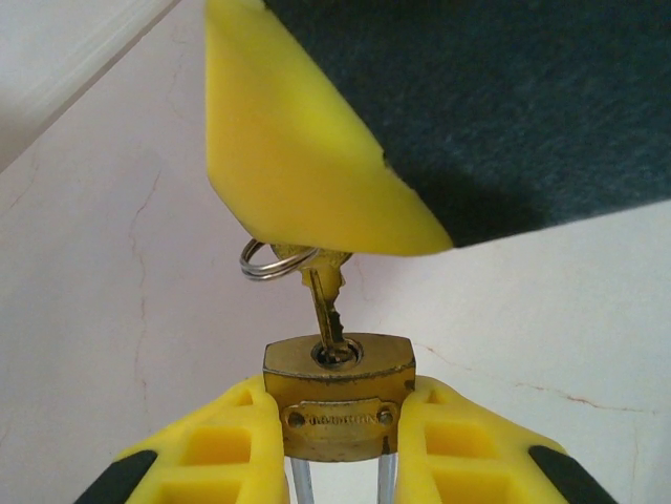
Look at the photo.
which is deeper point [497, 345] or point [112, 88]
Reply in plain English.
I'd go with point [112, 88].

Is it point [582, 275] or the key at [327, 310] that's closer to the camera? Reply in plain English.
The key at [327, 310] is in front.

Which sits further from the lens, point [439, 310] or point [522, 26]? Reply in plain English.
Point [439, 310] sits farther back.

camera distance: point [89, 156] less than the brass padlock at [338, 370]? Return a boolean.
false

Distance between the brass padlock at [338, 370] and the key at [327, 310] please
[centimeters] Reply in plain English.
Around 1.2 cm.

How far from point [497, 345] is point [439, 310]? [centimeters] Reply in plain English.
Roughly 3.7 cm.

